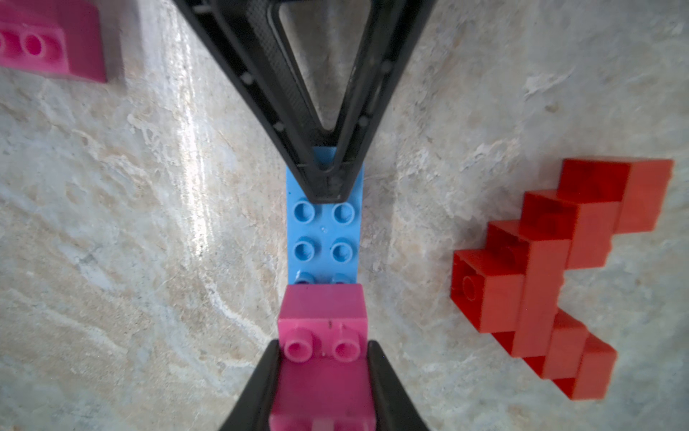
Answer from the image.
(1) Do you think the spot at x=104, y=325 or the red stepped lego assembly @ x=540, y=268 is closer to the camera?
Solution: The red stepped lego assembly @ x=540, y=268, by the look of it.
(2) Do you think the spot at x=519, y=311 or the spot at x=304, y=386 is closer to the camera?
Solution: The spot at x=304, y=386, by the look of it.
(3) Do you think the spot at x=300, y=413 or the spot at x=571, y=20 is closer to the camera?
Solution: The spot at x=300, y=413, by the look of it.
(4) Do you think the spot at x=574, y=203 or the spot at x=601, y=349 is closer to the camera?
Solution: The spot at x=574, y=203, by the look of it.
